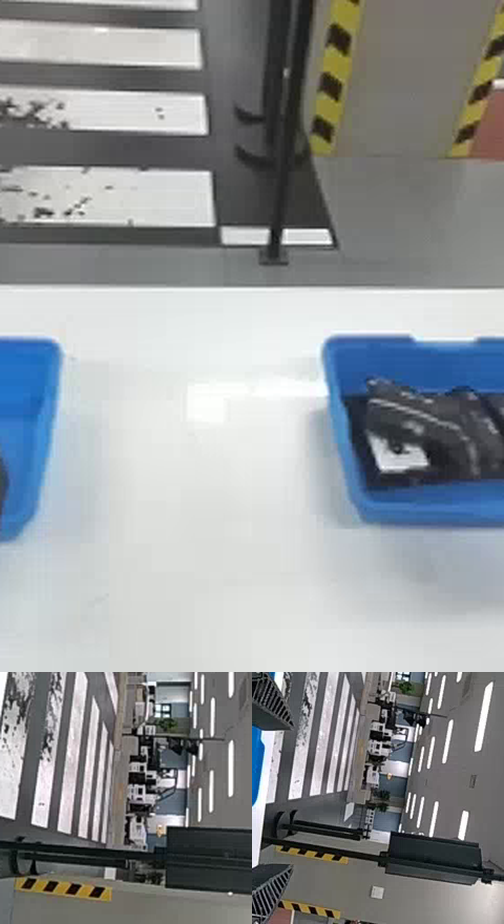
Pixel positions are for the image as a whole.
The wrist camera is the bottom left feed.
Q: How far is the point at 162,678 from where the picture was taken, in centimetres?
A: 802.2 cm
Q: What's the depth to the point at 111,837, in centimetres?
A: 687.6 cm
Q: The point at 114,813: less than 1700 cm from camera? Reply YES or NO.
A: YES
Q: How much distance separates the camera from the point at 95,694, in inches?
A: 190.1 in
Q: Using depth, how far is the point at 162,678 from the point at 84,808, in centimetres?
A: 513.1 cm
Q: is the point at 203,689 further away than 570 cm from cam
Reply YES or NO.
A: YES
